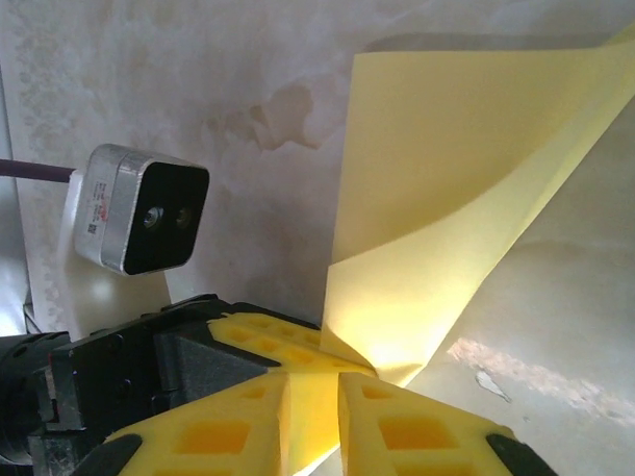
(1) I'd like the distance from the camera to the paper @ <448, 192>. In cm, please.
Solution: 12.8 cm
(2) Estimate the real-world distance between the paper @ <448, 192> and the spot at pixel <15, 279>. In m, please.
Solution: 0.684 m
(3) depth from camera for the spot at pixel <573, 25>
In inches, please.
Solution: 4.0 in
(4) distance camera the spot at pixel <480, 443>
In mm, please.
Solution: 61 mm
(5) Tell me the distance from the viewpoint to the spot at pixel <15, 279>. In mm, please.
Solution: 598 mm
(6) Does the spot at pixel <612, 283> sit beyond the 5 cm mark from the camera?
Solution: Yes
